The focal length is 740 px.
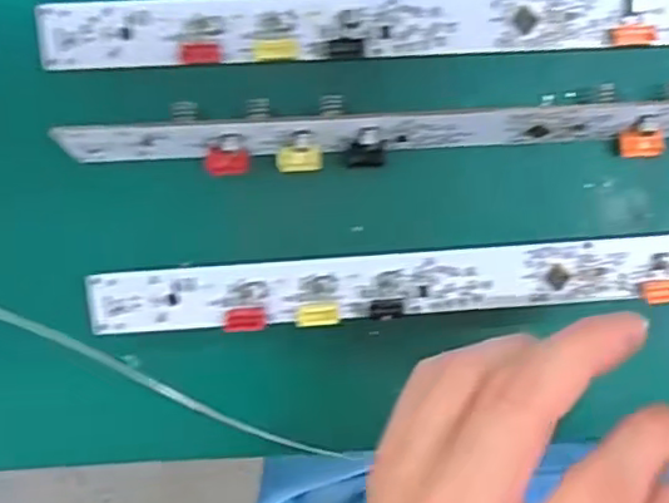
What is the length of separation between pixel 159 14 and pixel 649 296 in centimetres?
18.9

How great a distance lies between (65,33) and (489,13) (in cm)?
14.0

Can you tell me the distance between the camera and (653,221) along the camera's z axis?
0.249 meters

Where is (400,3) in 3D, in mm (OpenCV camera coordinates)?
(22, -82, 243)

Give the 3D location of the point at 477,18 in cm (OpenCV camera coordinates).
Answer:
(4.7, -7.7, 23.9)

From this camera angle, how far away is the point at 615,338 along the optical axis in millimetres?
197

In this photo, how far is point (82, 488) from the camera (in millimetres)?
1127

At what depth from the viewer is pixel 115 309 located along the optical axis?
269mm

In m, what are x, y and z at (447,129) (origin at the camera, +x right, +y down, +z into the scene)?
(0.038, -0.041, 0.246)

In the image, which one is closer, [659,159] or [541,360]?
[541,360]

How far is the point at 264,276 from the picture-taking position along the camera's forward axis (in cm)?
26.0

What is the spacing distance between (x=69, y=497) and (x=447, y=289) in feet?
3.350

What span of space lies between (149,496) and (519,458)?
1.051 metres

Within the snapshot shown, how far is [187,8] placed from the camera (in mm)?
255

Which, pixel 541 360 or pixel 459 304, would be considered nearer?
pixel 541 360

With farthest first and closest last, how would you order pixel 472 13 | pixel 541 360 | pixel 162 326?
pixel 162 326 → pixel 472 13 → pixel 541 360

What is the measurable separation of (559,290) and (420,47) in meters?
0.094

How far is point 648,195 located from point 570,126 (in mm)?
39

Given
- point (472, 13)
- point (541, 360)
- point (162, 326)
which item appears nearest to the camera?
point (541, 360)

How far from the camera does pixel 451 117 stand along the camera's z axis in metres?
0.244

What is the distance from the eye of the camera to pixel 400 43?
244 mm

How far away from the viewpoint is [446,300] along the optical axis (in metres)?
0.253
